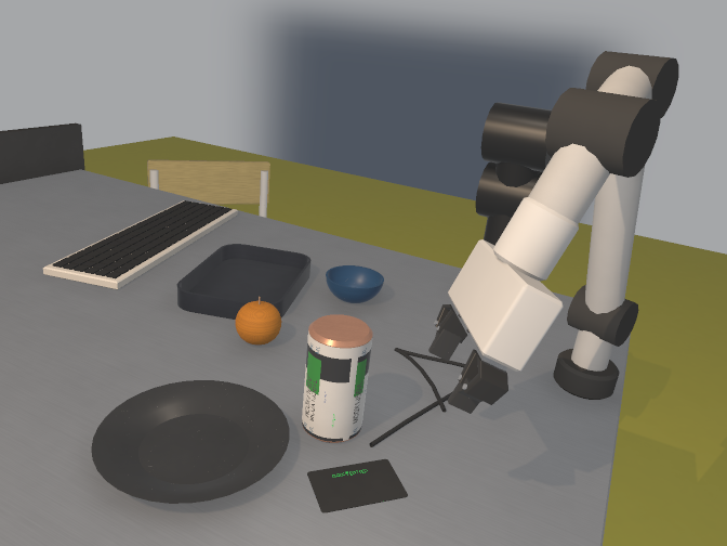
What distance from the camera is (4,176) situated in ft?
4.359

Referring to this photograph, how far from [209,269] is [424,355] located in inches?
15.87

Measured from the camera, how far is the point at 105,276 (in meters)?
0.903

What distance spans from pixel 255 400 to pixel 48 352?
0.283 meters

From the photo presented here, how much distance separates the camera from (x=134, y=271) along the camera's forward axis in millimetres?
934

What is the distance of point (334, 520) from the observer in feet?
1.715

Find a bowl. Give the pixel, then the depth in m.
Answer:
(356,281), 0.984 m

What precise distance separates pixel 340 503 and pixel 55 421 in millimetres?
309

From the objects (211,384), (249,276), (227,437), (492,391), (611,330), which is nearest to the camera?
(492,391)

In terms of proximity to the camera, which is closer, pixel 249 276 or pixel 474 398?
pixel 474 398

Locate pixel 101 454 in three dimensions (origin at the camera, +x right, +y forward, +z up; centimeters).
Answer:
(-24.3, 54.2, -16.8)

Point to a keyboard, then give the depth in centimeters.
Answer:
(141,245), 102.8 centimeters

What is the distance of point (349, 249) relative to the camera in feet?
3.816

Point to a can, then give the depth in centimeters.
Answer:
(335, 377), 58.3 centimeters

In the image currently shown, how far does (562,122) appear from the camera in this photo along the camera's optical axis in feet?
1.490

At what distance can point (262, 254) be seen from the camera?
104.6 centimetres

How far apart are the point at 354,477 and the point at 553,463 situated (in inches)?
8.54

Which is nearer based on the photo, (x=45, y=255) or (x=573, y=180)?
(x=573, y=180)

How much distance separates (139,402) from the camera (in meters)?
0.620

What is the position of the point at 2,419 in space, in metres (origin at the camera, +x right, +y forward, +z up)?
(-0.369, 0.599, -0.150)
